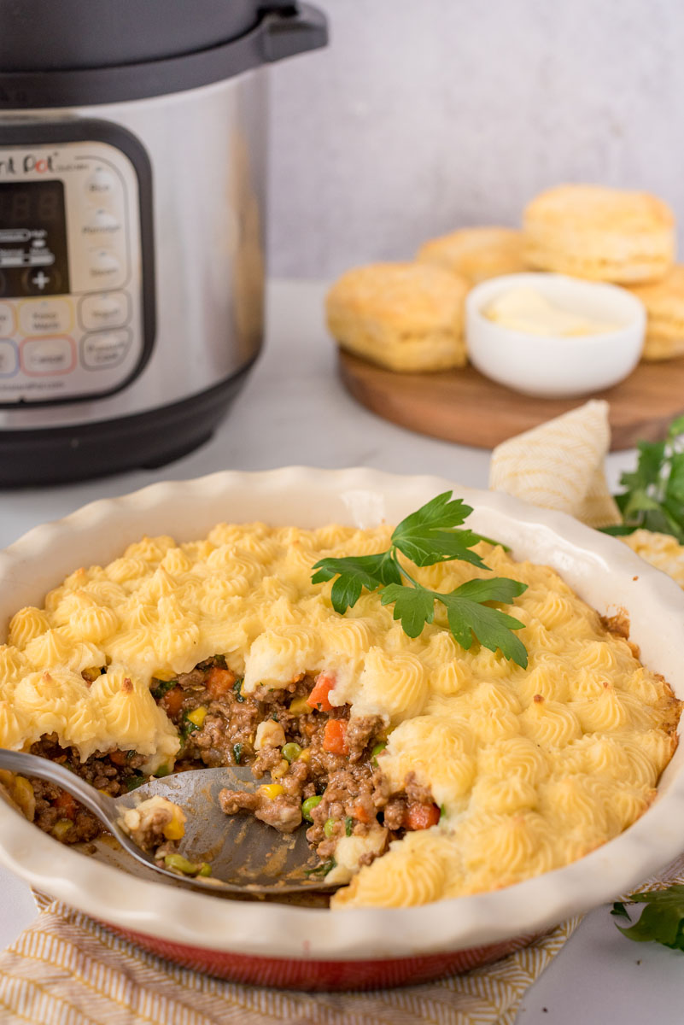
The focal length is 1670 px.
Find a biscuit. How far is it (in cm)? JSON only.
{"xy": [600, 234], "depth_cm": 85.0}
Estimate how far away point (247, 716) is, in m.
0.587
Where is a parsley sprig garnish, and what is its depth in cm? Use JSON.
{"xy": [416, 598], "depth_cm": 57.5}
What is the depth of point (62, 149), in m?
0.639
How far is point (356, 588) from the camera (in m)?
0.586
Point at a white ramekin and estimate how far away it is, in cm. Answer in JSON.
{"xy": [556, 350], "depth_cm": 79.7}
